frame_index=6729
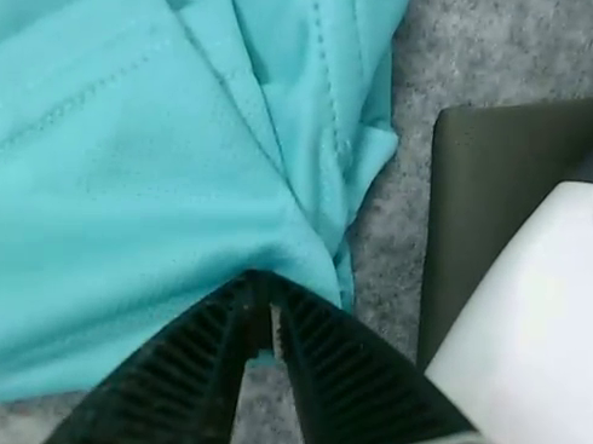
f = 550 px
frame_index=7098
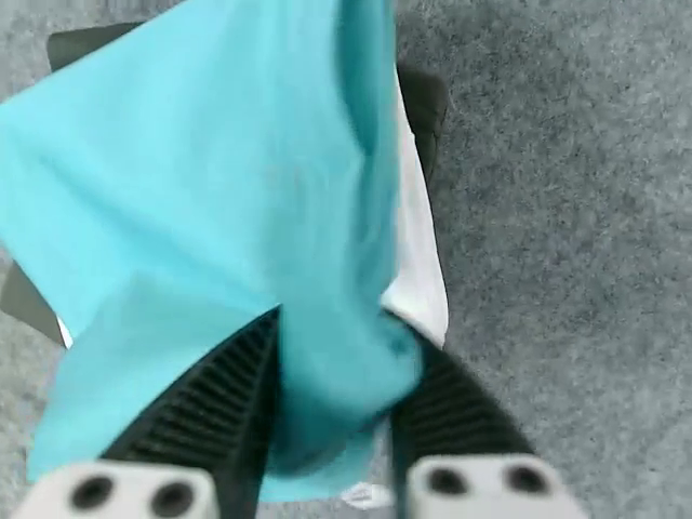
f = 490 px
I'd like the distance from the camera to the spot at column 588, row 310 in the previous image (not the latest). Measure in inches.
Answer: 4.5 inches
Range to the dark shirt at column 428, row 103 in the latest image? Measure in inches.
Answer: 7.4 inches
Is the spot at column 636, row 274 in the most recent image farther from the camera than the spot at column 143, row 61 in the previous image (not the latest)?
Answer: yes
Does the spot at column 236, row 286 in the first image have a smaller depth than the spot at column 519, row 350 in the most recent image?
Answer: yes
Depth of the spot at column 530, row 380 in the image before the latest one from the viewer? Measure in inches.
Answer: 4.5 inches
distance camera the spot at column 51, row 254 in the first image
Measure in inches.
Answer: 4.8 inches
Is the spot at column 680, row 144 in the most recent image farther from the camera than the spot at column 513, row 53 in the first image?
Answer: yes
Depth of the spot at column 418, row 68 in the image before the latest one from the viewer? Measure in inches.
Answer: 5.5 inches
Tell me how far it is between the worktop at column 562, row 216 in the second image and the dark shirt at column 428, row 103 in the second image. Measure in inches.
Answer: 3.0 inches
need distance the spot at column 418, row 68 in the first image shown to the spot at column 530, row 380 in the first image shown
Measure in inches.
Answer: 3.1 inches
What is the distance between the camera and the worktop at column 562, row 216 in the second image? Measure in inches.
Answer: 8.3 inches
